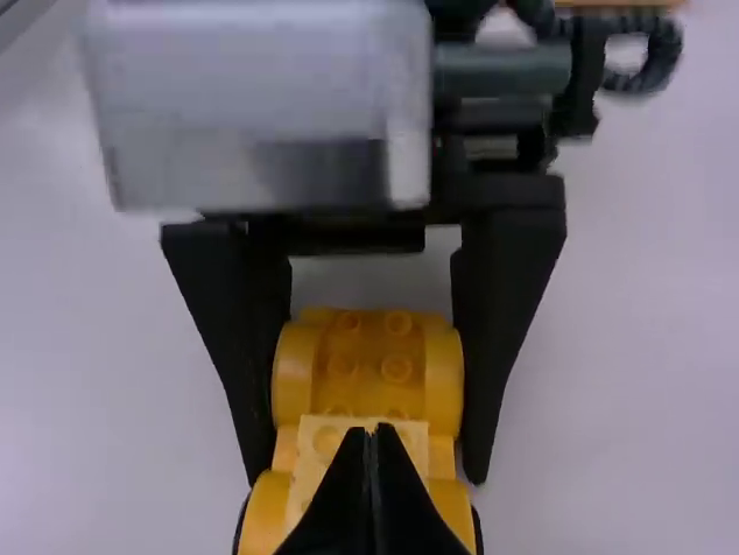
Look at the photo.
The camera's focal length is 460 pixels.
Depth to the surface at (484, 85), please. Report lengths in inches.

Depth: 3.4 inches.

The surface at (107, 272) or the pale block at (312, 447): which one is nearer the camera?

Going with the pale block at (312, 447).

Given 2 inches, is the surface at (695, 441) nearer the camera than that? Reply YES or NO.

NO

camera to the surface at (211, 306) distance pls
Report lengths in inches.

That's 4.6 inches.

